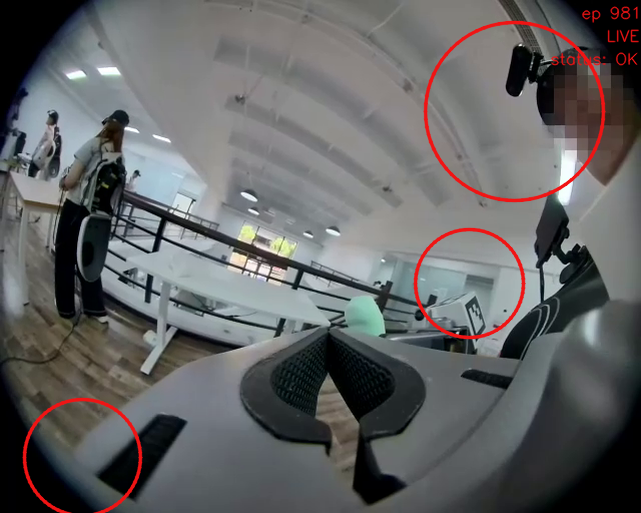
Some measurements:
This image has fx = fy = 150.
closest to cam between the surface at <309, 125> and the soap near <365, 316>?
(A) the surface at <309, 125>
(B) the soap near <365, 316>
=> B
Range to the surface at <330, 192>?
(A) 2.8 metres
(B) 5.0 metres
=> B
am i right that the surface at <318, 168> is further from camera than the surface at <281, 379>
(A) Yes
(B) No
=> A
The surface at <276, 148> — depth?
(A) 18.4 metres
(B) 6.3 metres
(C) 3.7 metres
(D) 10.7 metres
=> C
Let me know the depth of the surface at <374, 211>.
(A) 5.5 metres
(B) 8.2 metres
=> A
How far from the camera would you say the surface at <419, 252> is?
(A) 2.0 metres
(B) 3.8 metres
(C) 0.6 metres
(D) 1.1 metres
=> B
